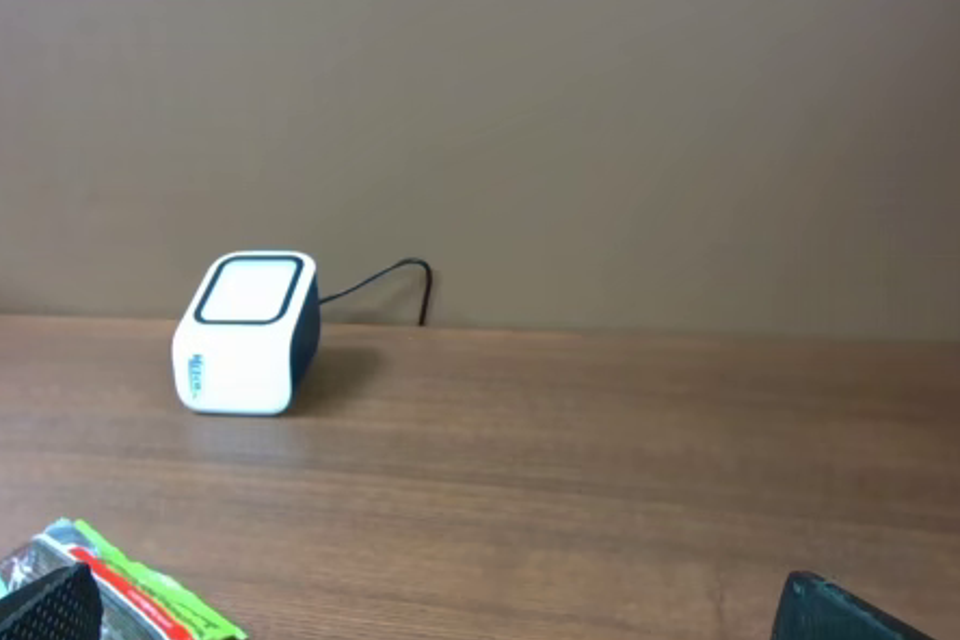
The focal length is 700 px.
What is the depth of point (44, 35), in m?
0.593
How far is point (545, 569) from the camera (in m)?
0.360
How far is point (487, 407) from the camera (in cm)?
51.0
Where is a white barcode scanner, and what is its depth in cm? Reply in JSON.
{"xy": [243, 349], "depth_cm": 49.2}
